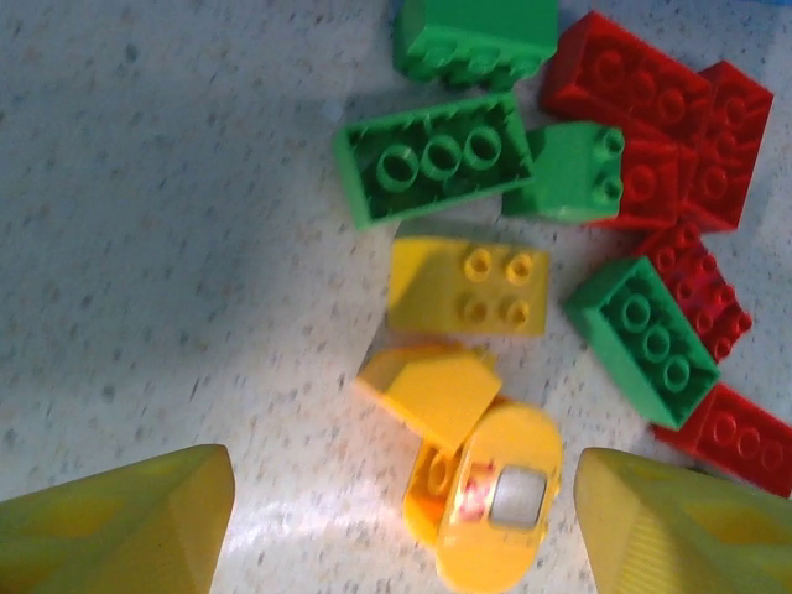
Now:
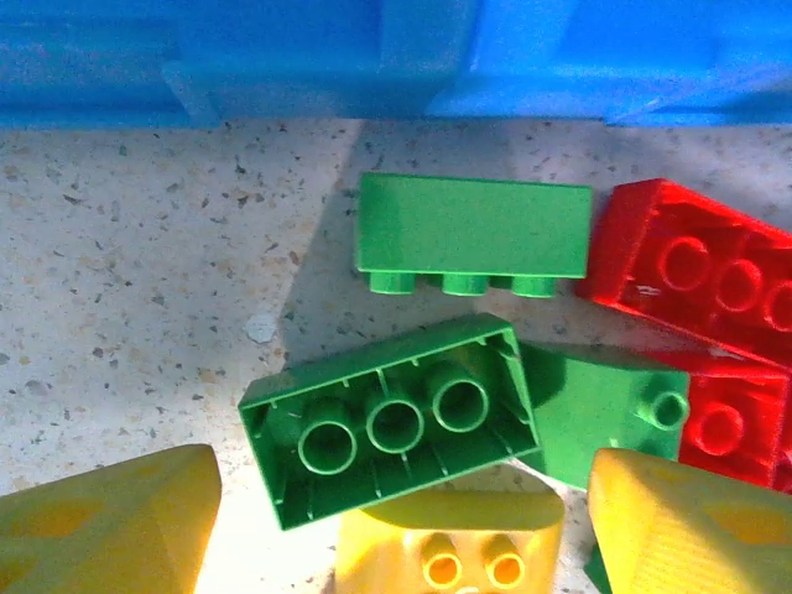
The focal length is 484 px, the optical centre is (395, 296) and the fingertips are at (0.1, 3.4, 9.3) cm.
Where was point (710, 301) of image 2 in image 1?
[627, 96]
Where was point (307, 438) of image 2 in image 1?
[384, 159]
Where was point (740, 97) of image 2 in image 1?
out of view
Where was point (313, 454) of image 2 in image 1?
[387, 173]
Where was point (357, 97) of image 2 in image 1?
out of view
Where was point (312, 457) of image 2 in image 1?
[387, 174]
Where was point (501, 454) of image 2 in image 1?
[511, 180]
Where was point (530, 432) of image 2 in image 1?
[528, 166]
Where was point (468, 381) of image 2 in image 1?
[485, 133]
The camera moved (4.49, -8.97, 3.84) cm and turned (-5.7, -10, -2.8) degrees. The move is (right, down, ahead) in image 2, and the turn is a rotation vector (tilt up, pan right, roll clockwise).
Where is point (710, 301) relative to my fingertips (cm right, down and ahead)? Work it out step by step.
Match in image 1: (627, 96)
Lens distortion: small
Corrected for the turn = (627, 96) rotated by (5.7, 10, 2.8) degrees = (771, 26)
Parallax in y = 26 - 301 = -275 px
Pixels from centre = 26 - 296 = -270 px
Depth = (focal length * move down - pixels from centre * move ahead) / parallax = (484 * (-8.97) - (-270) * 3.84) / (-275) = (-4341.48 - (-1036.8)) / (-275) = -3304.68 / (-275) = 12.0 cm
Right of the camera = (x - centre x) * depth / focal length = (710 - 395) * 12.0 / 484 = 7.8 cm
Down from the camera = (y - centre y) * depth / focal length = (301 - 296) * 12.0 / 484 = 0.1 cm
From the fingertips = (right, down, depth) - fingertips = (7.8, 0.1, 12.0) - (0.1, 3.4, 9.3) = (7.7, -3.3, 2.7) cm
Is that point where the fingertips would close? no
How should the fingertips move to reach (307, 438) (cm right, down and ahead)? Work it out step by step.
Match in image 1: (384, 159)
Lens distortion: small
Corrected for the turn = (384, 159) rotated by (5.7, 10, 2.8) degrees = (478, 105)
Parallax in y = 105 - 438 = -333 px
Pixels from centre = 105 - 296 = -191 px
Depth = (focal length * move down - pixels from centre * move ahead) / parallax = (484 * (-8.97) - (-191) * 3.84) / (-333) = (-4341.48 - (-733.44)) / (-333) = -3608.04 / (-333) = 10.8 cm
Right of the camera = (x - centre x) * depth / focal length = (307 - 395) * 10.8 / 484 = -2.0 cm
Down from the camera = (y - centre y) * depth / focal length = (438 - 296) * 10.8 / 484 = 3.2 cm
From the fingertips = (right, down, depth) - fingertips = (-2.0, 3.2, 10.8) - (0.1, 3.4, 9.3) = (-2.1, -0.2, 1.5) cm
Is that point where the fingertips would close? maybe
